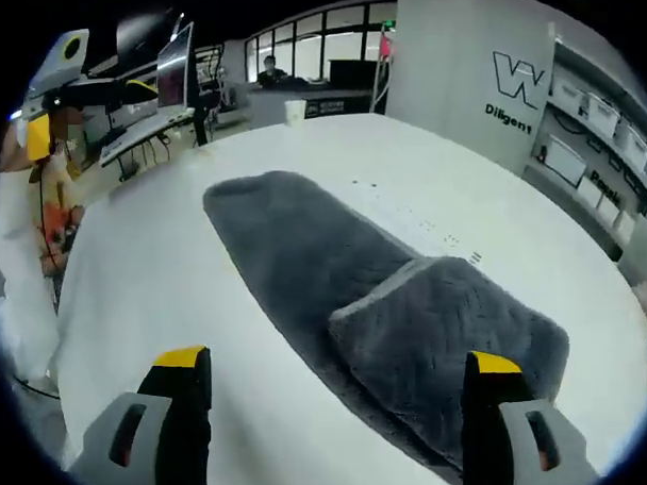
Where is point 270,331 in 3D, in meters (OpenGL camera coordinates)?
(-0.047, -0.078, -0.184)

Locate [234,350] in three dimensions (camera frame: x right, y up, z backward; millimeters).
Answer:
(-77, -92, -168)

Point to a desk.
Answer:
(169, 231)

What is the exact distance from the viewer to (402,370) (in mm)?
134

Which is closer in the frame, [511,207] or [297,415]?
[297,415]

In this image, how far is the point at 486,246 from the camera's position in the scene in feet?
0.90

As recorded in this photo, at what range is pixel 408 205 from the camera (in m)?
0.33

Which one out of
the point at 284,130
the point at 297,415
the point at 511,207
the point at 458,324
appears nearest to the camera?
the point at 297,415

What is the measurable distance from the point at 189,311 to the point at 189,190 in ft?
0.88

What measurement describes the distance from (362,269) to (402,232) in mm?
100

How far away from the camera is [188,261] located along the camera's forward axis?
24.0 centimetres

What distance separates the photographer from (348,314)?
0.527 ft

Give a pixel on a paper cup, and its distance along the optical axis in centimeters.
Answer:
(295,111), 62.4 centimeters

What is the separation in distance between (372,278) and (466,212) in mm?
252

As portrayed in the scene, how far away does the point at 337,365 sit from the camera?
15.7 cm

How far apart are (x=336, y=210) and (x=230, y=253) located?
0.14 meters

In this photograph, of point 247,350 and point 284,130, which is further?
point 284,130

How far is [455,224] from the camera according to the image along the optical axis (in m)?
0.30

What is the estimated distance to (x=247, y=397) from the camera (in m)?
0.14
